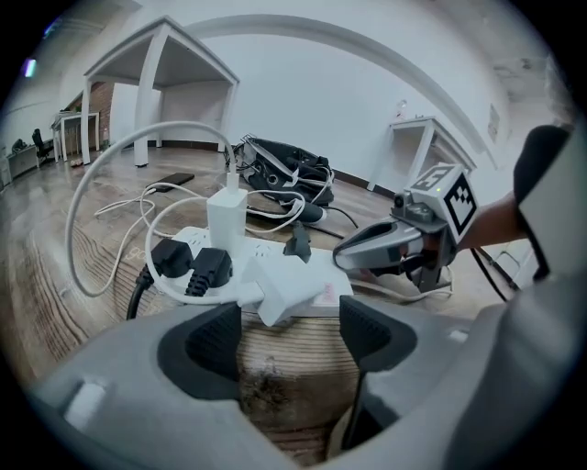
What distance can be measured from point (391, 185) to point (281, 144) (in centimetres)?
141.3

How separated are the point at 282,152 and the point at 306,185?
0.403m

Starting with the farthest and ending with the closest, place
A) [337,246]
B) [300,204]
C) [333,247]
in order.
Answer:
[333,247] > [300,204] > [337,246]

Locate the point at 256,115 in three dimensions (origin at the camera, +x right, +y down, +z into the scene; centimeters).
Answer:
(-34.9, -112.2, 106.8)

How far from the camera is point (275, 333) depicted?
0.116 meters

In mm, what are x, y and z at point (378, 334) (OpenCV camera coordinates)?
(38, 46, 48)

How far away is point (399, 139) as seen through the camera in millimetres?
1074

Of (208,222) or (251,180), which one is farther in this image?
(251,180)

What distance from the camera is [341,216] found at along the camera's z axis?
423 millimetres

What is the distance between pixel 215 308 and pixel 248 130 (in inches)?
61.29

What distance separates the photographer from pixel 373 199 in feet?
3.077

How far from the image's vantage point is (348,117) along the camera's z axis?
1.042 m

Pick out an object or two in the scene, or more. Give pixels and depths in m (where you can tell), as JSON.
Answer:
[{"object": "long white plastic power strip", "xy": [259, 251], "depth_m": 0.170}, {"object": "white cable", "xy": [233, 163]}]

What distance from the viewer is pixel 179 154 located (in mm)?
803

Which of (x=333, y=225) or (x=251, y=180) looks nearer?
(x=333, y=225)

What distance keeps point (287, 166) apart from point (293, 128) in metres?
0.975

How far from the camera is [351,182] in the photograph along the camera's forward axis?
137.8 centimetres

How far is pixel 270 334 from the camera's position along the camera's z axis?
0.373 feet
